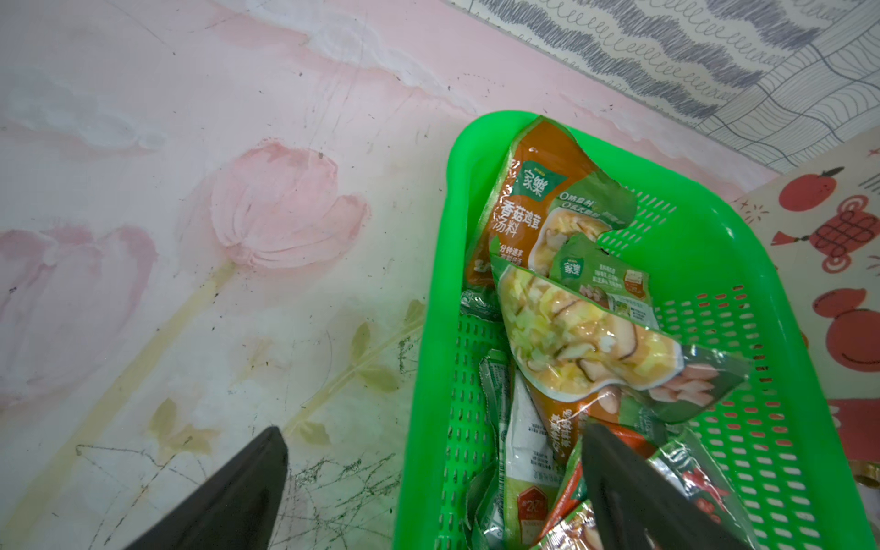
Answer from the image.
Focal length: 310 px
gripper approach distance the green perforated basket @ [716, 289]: 15.5 centimetres.
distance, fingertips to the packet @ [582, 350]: 11.4 centimetres.
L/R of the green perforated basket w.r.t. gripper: Right.
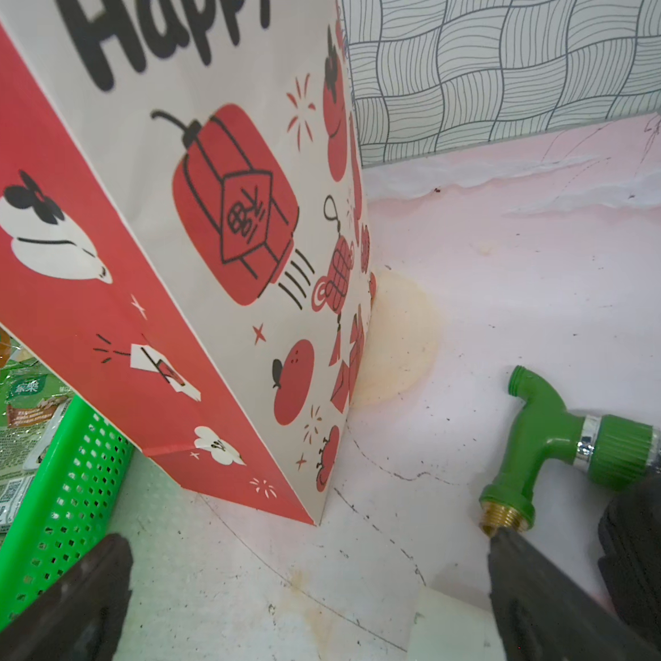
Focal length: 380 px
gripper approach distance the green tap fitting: 9.2 centimetres.
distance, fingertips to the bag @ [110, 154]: 9.8 centimetres.
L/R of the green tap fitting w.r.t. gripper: Right.
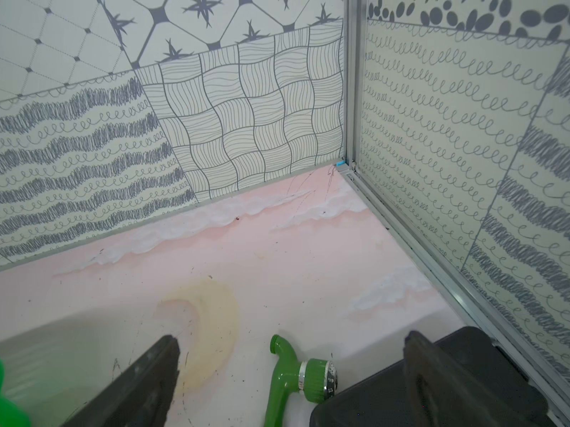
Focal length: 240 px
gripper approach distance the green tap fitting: 8.7 centimetres.
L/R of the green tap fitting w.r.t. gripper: Right.
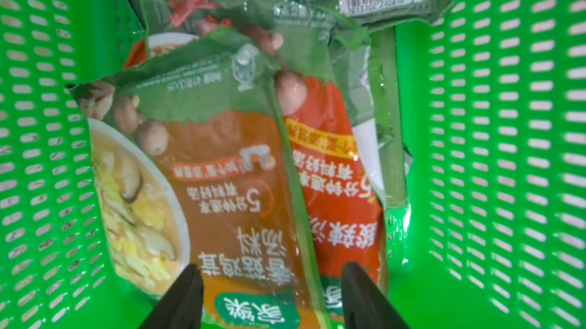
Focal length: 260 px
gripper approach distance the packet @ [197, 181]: 2.1 centimetres.
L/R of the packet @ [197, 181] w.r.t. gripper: Left.
